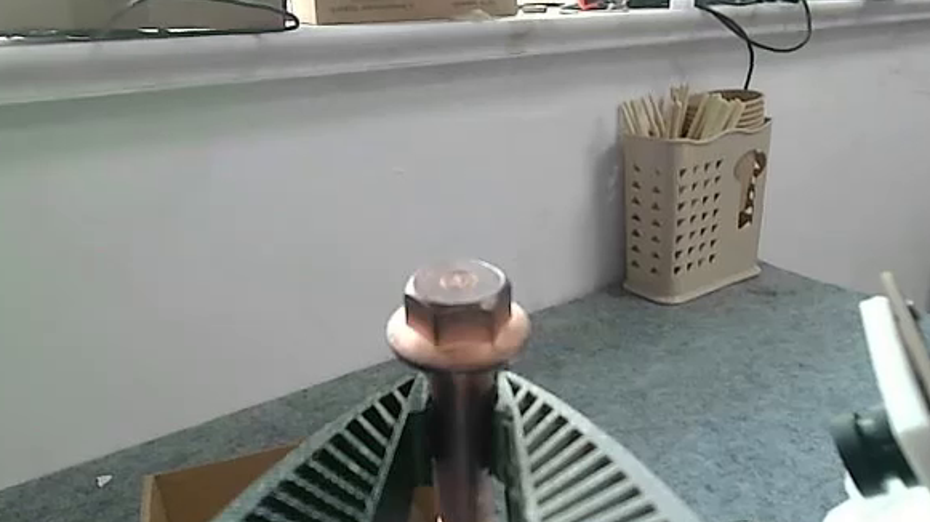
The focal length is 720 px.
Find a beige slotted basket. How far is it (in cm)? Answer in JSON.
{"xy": [695, 192], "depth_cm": 63.3}
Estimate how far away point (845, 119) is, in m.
0.82
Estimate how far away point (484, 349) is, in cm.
11.3
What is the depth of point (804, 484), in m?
0.44
